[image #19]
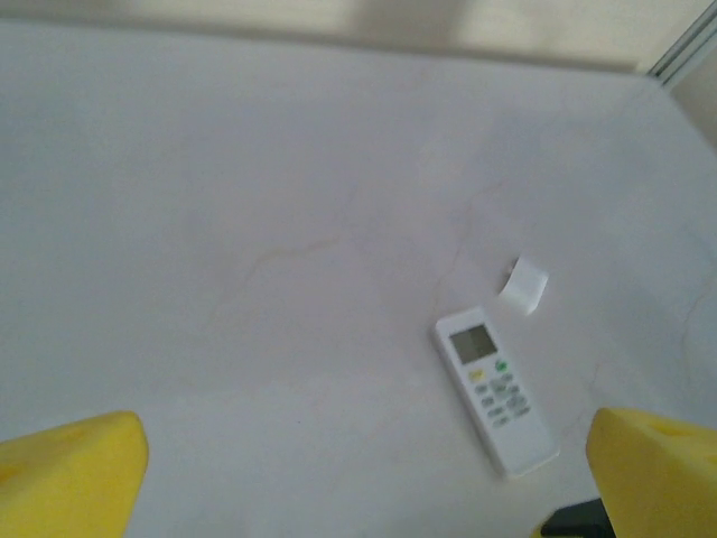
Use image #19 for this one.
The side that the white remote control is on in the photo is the right.
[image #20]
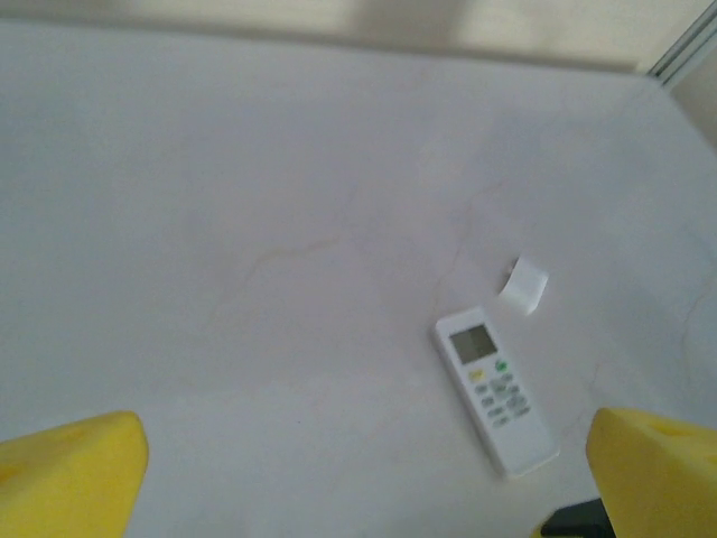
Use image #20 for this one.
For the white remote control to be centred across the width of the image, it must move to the left.
